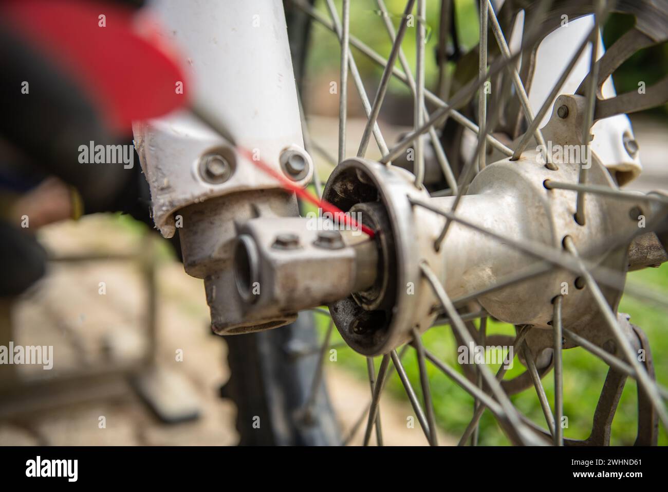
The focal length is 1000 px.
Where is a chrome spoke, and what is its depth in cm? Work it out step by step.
Position in the image: (481, 367)
Endpoints: (423, 262), (527, 442)
Apparent size = √((527 - 423)² + (442 - 262)²) = 208 px
Physical size ≈ 10.2 cm
Depth = focal length × physical size / apparent size = 1000 × 10.2 / 208 = 49.0 cm
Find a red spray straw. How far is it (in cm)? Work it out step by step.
Position in the image: (304, 193)
Endpoints: (236, 148), (374, 235)
Apparent size = √((374 - 236)² + (235 - 148)²) = 163 px
Physical size ≈ 8.7 cm
Depth = focal length × physical size / apparent size = 1000 × 8.7 / 163 = 53.4 cm
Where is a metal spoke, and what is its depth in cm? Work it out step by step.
Position in the image: (534, 249)
Endpoints: (408, 198), (665, 301)
Apparent size = √((665 - 408)² + (301 - 198)²) = 277 px
Physical size ≈ 13.3 cm
Depth = focal length × physical size / apparent size = 1000 × 13.3 / 277 = 48.0 cm
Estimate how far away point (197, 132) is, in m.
0.529
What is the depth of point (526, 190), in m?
0.545
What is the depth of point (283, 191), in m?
0.551
